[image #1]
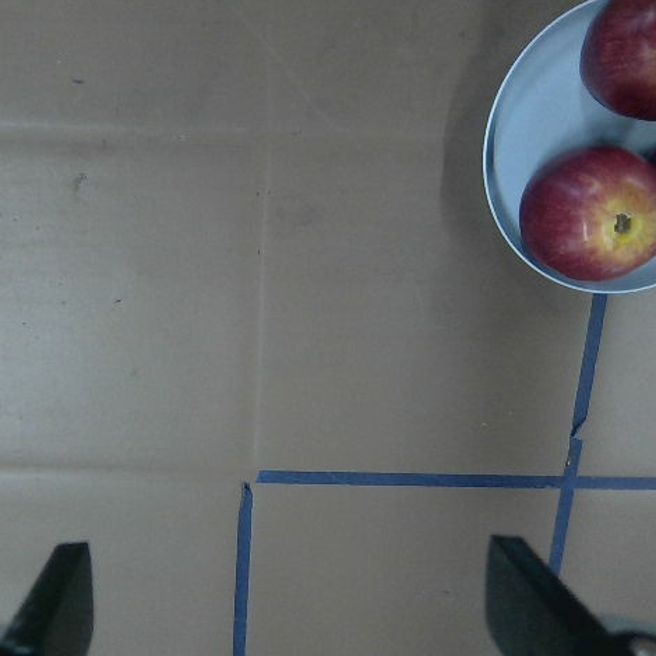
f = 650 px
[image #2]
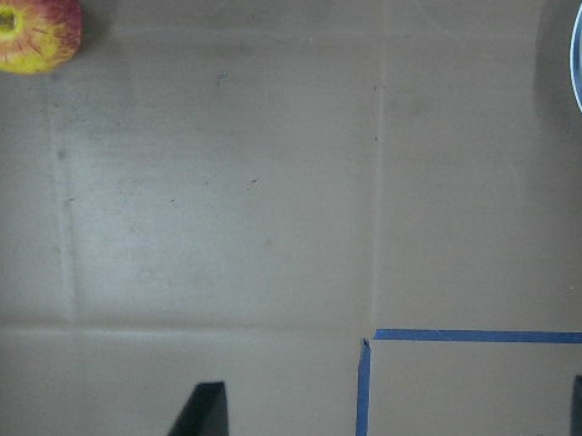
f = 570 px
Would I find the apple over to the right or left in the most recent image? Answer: left
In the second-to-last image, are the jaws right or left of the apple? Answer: left
